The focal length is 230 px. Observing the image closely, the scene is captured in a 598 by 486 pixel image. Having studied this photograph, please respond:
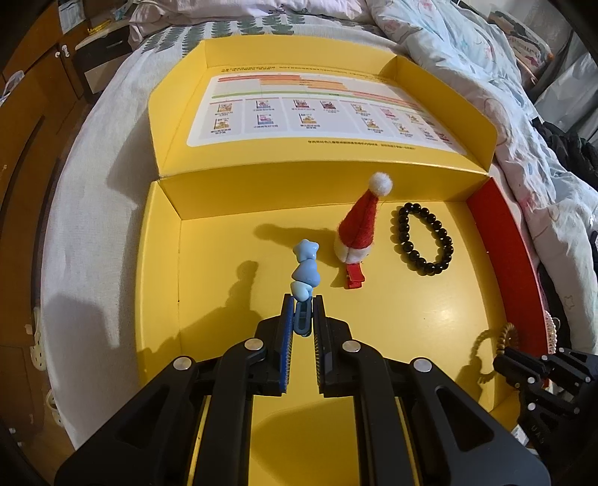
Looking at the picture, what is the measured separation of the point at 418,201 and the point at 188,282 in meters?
0.228

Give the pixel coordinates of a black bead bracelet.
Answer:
(423, 239)

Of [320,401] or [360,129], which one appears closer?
[320,401]

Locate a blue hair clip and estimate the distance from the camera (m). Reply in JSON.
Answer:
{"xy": [305, 275], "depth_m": 0.125}

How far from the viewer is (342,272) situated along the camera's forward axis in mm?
175

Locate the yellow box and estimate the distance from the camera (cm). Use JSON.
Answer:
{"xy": [224, 328], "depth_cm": 14.9}

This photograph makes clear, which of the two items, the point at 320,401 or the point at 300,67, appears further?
the point at 300,67

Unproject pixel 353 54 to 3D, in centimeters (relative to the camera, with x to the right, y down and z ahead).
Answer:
(8.5, -30.5, 27.3)

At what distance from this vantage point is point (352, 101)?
0.213m

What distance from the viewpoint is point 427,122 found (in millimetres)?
221

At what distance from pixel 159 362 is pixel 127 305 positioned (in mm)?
62

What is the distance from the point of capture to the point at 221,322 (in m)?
0.151

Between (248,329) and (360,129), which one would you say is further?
(360,129)

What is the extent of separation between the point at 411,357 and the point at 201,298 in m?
0.167

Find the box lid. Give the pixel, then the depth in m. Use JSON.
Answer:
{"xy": [317, 112], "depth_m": 0.188}

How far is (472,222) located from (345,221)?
0.186m

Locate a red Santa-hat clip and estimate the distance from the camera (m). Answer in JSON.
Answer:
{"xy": [359, 227], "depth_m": 0.150}

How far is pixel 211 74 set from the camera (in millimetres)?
233

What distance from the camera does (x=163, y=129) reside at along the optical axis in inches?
5.07

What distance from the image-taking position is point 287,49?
0.836ft

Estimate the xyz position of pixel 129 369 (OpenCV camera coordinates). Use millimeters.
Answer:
(-128, 94, 117)

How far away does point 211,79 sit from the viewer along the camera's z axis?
8.83 inches
